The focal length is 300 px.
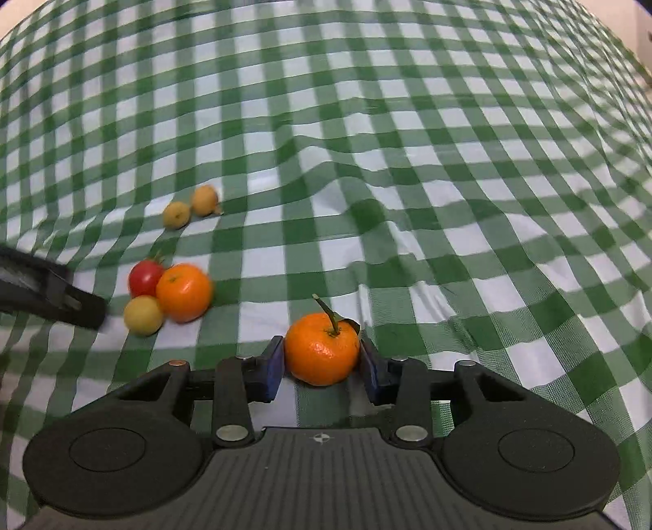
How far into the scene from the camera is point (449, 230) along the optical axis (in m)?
0.232

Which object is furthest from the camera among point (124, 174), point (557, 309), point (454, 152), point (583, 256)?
point (124, 174)

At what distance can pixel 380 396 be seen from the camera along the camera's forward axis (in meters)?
0.095

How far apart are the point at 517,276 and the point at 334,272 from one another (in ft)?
0.449

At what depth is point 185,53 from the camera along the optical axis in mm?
312

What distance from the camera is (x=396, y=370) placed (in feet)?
0.329

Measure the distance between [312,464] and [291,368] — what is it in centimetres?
8.7

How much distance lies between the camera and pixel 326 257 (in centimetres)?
22.8

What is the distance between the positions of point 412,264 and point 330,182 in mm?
111

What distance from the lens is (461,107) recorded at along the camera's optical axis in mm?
309

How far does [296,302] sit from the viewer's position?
0.650ft

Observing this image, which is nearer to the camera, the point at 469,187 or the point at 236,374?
the point at 236,374

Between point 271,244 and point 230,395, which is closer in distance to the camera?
point 230,395

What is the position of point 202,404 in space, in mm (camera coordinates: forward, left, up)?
(138, 62, -67)

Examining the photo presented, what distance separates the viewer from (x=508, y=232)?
0.220 metres

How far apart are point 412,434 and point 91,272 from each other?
11.80 inches

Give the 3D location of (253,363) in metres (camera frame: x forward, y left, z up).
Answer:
(0.101, 0.024, -0.031)
